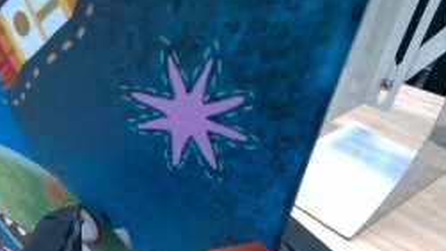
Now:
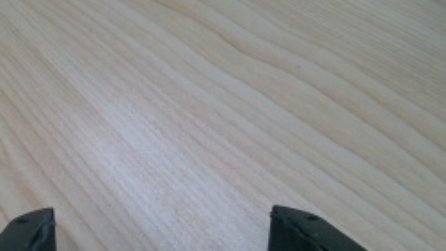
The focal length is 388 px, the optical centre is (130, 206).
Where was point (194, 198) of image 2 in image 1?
out of view
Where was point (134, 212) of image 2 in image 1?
out of view
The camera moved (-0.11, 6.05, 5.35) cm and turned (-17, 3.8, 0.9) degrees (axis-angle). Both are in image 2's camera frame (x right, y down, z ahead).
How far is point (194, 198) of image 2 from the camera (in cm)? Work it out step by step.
Match in image 1: out of view, so can't triangulate
Depth by eye: about 12.6 cm
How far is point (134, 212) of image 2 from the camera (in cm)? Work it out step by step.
Match in image 1: out of view, so can't triangulate
Depth by eye: about 12.2 cm
